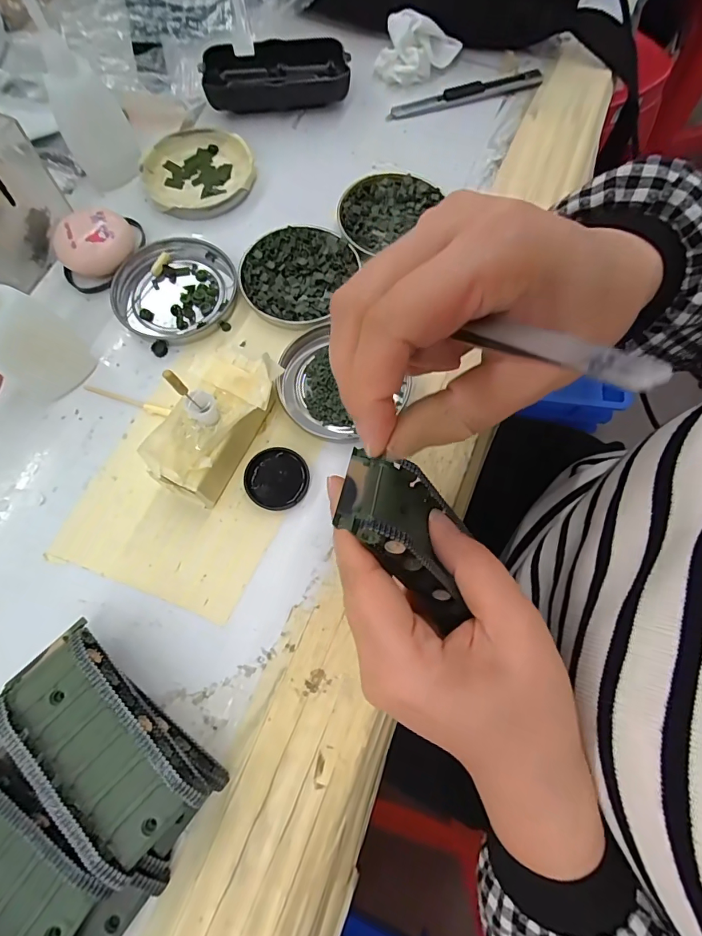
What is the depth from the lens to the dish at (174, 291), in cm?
29.3
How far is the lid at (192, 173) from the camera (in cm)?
32.6
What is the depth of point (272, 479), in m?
0.248
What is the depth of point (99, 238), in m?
0.281
